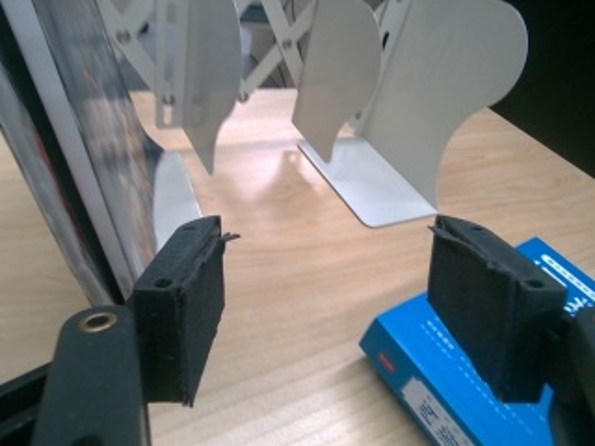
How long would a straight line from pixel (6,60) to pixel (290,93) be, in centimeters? 43.5 centimeters
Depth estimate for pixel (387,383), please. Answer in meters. 0.243 meters
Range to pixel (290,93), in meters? 0.507 meters
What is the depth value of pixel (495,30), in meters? 0.311 meters
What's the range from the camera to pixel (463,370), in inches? 8.1 inches
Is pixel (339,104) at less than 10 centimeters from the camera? no
